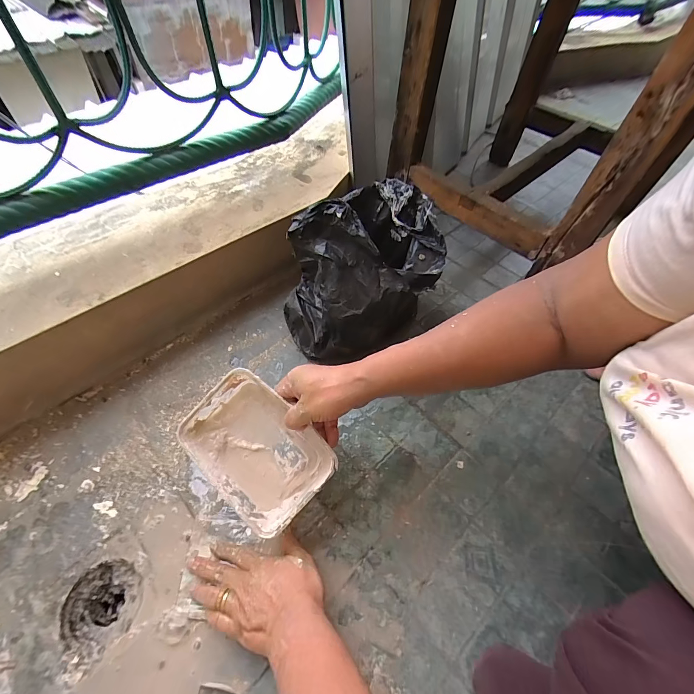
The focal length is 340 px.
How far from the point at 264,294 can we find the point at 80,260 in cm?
28.2

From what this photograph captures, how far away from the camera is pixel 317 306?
0.53 meters

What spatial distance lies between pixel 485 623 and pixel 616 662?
0.28 metres

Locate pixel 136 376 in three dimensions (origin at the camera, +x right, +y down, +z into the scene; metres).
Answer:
(-0.339, 0.048, 0.542)

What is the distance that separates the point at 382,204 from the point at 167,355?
1.464ft

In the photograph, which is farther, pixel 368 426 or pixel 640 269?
pixel 368 426

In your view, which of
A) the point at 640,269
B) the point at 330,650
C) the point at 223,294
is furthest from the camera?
the point at 223,294

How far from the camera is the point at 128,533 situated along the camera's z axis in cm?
41.5

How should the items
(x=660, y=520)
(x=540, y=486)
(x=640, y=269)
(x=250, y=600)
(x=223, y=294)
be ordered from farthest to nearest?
(x=223, y=294), (x=540, y=486), (x=250, y=600), (x=640, y=269), (x=660, y=520)

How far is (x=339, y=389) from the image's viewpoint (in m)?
0.34

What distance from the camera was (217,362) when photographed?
563 millimetres

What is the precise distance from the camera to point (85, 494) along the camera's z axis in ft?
1.44

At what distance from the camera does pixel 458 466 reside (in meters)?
0.48

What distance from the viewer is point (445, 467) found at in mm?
475

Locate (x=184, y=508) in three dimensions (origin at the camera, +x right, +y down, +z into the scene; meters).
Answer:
(-0.208, 0.207, 0.431)

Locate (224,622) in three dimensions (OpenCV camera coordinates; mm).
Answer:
(-122, 276, 336)

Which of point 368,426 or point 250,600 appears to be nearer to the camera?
point 250,600

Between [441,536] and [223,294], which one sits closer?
[441,536]

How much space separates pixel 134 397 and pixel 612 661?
0.58 metres

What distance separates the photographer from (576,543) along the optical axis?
1.393ft

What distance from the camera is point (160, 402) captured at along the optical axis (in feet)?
1.69

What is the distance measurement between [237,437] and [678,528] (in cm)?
38.8

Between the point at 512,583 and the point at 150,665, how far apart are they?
0.40m
